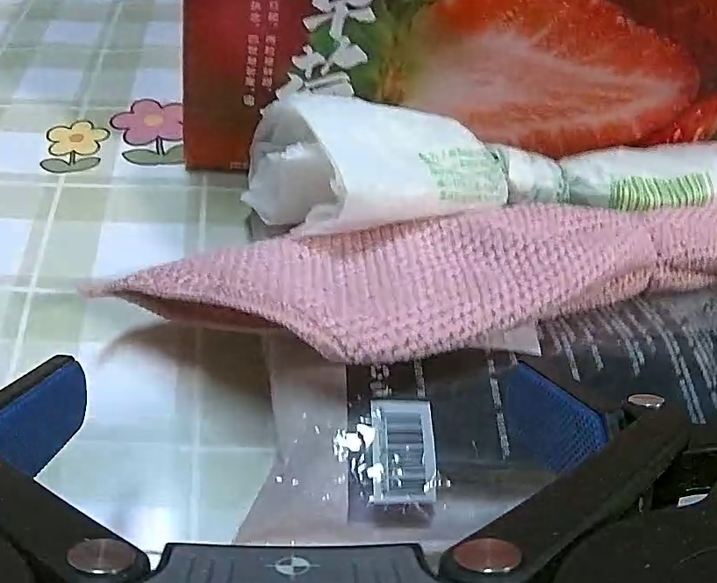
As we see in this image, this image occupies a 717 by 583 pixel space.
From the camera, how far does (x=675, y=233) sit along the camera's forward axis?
0.251 meters

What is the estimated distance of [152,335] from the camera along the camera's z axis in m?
0.226

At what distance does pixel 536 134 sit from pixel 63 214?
8.67 inches

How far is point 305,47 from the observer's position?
0.246 m

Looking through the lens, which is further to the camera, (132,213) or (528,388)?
(132,213)

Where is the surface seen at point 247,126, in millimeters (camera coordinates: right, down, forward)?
(-48, -71, 272)

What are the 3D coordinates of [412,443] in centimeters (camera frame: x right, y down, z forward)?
(1.8, 4.8, 20.0)

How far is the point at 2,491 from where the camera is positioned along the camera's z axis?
67 mm

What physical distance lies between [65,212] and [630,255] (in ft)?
0.767

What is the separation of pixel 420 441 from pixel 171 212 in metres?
0.146

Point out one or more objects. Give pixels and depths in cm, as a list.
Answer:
- red strawberry-print box (482,44): 25.3 cm
- dark insert (482,421): 20.4 cm
- pink knitted cloth (482,272): 21.5 cm
- white rolled plastic bag (472,168): 24.3 cm

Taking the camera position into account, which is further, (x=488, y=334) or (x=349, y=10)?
(x=349, y=10)

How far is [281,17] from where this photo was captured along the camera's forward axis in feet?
0.767

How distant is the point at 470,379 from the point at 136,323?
12.0 cm

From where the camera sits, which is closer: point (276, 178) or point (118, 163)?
point (276, 178)

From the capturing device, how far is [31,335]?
214 mm

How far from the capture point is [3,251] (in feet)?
0.774

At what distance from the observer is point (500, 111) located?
0.282 metres
